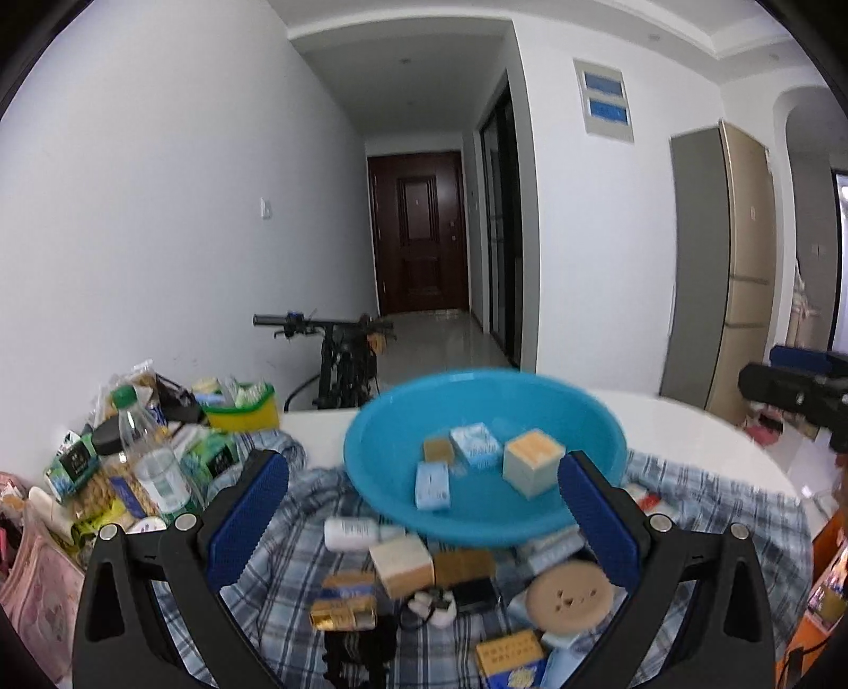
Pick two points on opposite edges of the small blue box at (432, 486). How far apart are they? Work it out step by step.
Physical size ≈ 4.3 cm
Edge pixels: (415, 486), (449, 486)
Size in the image = 449 - 415 = 34 px
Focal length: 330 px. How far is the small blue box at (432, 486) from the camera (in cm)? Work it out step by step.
Depth = focal length · physical size / size in the image = 330 · 4.3 / 34 = 41.7 cm
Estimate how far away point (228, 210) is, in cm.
93.0
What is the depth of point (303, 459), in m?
0.478
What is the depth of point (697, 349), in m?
1.384
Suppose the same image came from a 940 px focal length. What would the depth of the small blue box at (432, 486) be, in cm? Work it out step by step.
Depth = focal length · physical size / size in the image = 940 · 4.3 / 34 = 118.9 cm
